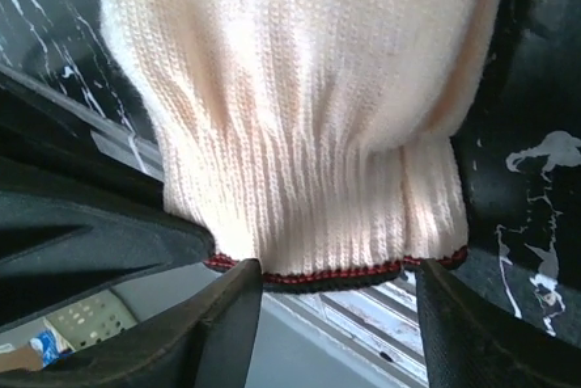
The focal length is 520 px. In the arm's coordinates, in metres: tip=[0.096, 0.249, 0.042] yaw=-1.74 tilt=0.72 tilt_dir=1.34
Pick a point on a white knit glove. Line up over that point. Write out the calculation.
White knit glove: pixel (299, 26)
Where the gripper would land: (339, 269)
Error right in the image ≈ -0.015 m
Error up in the image ≈ 0.068 m
Image right, in the arm's axes = (cos(yaw), sin(yaw)) = (cos(-1.74), sin(-1.74)) = (-0.168, -0.986)
Image up, in the arm's axes = (-sin(yaw), cos(yaw)) = (0.986, -0.168)
Move = error right × image right + error up × image up = -0.015 × (-0.168, -0.986) + 0.068 × (0.986, -0.168) = (0.070, 0.003) m
Target = tip + move = (0.096, 0.249) + (0.070, 0.003) = (0.166, 0.252) m
Length of the move = √(0.070² + 0.003²) = 0.070 m
Lined up to begin with (within 0.02 m)? 0.070 ≥ 0.02, so no
